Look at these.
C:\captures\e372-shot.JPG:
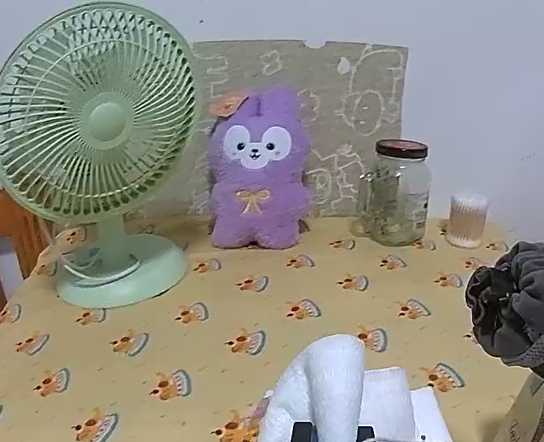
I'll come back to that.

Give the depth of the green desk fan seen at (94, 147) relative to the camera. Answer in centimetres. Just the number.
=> 39.8
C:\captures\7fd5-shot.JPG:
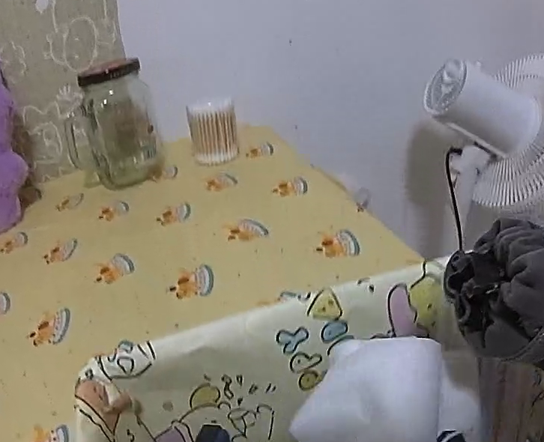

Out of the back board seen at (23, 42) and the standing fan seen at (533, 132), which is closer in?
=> back board
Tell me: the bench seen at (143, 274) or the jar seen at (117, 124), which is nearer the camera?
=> bench
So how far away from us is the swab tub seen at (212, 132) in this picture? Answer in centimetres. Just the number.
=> 53.3
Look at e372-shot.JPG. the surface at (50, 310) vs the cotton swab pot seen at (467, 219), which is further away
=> cotton swab pot seen at (467, 219)
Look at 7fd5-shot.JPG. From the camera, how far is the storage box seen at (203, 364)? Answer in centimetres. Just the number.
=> 15.1
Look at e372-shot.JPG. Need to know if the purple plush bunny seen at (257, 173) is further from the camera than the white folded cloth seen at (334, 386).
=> yes
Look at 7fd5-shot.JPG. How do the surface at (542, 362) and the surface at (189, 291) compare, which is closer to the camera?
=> surface at (542, 362)
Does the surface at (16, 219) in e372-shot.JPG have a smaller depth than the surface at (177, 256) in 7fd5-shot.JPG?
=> no
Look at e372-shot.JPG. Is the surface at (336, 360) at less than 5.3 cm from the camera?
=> no
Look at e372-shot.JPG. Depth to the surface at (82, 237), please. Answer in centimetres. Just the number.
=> 68.9
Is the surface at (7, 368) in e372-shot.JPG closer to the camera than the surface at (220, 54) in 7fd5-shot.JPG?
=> yes
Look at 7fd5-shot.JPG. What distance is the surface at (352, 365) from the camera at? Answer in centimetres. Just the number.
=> 11.6
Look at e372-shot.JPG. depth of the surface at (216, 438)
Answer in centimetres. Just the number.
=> 31.2
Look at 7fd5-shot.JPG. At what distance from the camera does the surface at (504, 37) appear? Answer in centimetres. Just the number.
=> 74.2
